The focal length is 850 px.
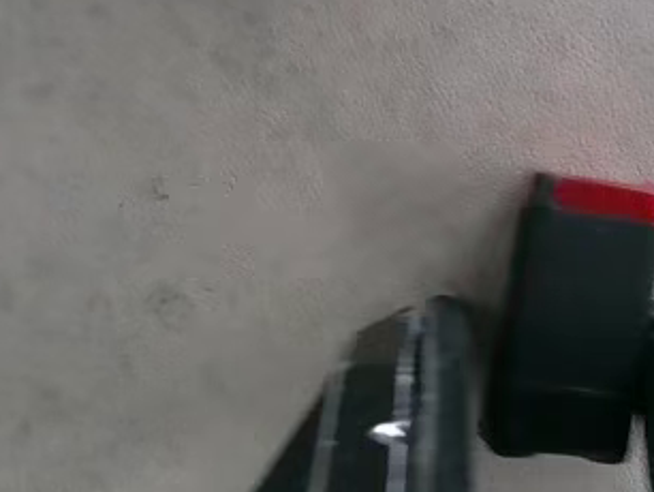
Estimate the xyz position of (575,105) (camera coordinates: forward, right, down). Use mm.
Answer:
(95, 29, -16)

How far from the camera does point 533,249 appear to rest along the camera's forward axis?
0.086 m

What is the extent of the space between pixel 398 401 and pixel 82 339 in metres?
0.048

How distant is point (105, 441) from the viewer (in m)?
0.107

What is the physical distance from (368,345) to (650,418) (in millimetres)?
31

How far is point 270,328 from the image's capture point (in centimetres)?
10.2

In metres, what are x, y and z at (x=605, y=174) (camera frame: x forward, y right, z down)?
(0.096, 0.033, -0.008)

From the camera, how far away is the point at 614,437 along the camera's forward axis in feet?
0.285

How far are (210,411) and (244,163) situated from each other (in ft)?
0.100

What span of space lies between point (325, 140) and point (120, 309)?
0.032 metres

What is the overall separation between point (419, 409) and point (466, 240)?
0.032 meters

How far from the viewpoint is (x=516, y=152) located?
97mm

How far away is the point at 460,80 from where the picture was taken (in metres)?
0.096

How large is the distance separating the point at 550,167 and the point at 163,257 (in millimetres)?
47

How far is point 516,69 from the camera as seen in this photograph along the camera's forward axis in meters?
0.095

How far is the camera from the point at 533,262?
3.39 inches

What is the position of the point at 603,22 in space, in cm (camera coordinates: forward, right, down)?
(9.3, 3.2, -2.6)

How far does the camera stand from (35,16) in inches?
3.90
